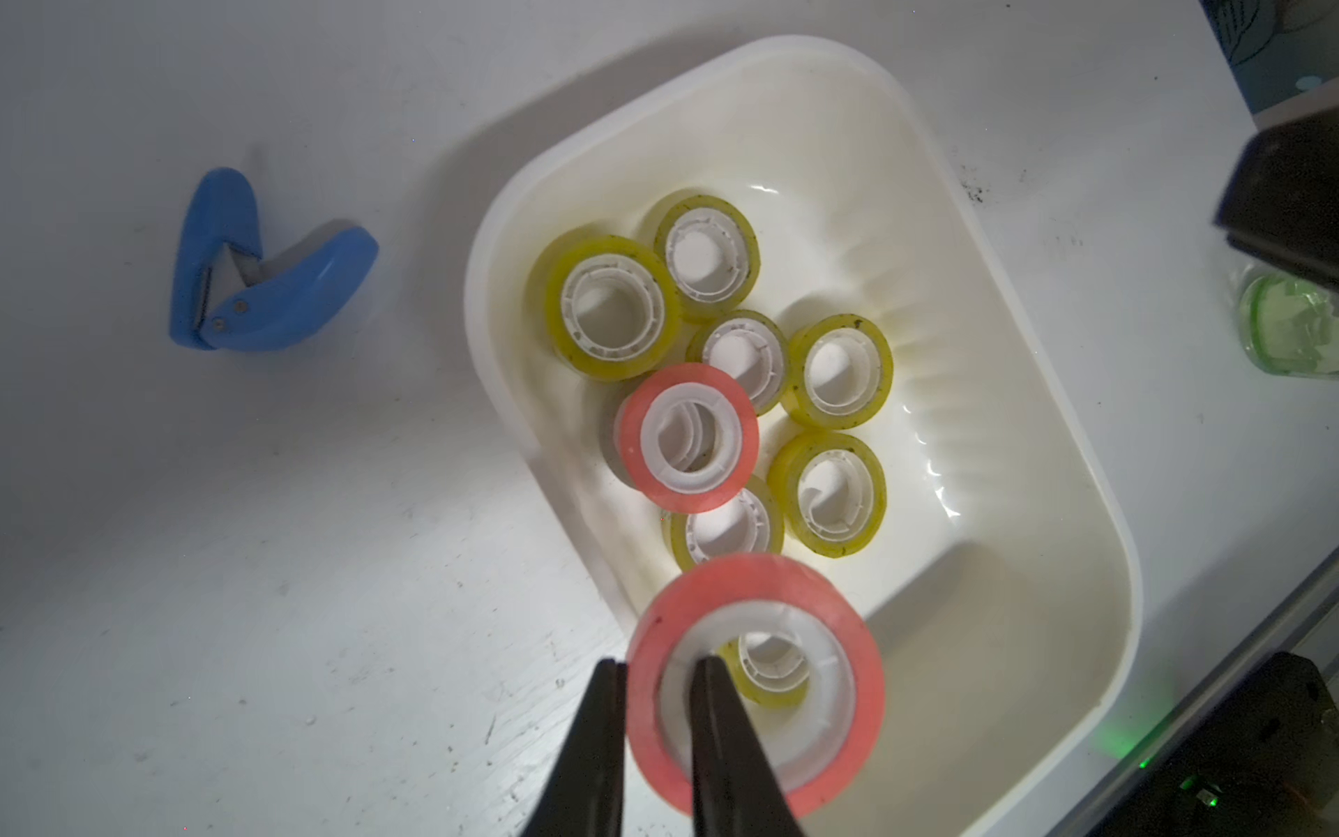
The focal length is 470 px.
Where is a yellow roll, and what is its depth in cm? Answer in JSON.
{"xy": [839, 402], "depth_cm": 21.3}
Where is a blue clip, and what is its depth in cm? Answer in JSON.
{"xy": [281, 309], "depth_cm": 16.3}
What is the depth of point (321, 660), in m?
0.18
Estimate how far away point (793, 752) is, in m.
0.09
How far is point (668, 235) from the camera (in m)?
0.19
